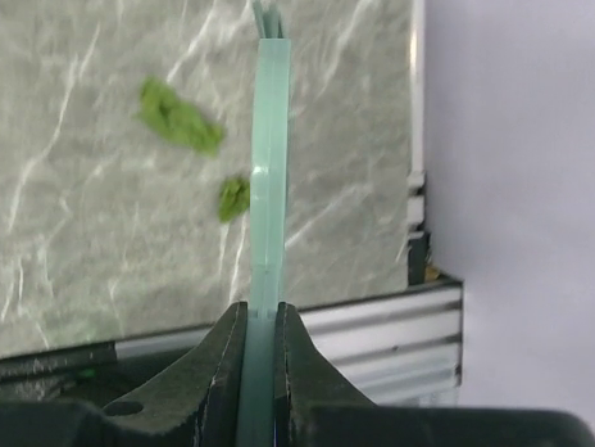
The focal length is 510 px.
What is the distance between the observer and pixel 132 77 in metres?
0.307

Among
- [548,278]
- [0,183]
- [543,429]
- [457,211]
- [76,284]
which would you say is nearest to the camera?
[543,429]

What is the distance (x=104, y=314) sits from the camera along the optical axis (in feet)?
1.058

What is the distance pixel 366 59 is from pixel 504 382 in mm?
261

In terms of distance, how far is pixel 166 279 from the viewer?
13.13 inches

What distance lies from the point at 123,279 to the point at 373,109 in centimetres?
20.9

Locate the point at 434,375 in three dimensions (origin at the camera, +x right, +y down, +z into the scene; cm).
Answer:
(11.5, 12.9, 42.3)

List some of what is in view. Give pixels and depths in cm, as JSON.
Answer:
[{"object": "thin teal strip", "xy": [268, 177], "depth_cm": 13.3}]

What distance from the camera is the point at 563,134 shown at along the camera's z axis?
31.5 centimetres

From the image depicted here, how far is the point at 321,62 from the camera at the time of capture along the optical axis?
1.140ft

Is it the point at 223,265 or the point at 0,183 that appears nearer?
the point at 0,183

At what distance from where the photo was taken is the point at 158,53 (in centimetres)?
31.0

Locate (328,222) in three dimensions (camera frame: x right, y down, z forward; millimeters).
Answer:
(23, 0, 369)

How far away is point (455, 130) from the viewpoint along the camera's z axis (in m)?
0.397

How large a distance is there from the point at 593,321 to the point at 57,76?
0.352 metres

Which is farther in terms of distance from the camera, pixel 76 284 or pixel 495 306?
pixel 495 306

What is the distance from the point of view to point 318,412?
0.105 ft

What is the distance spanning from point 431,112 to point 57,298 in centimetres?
30.4
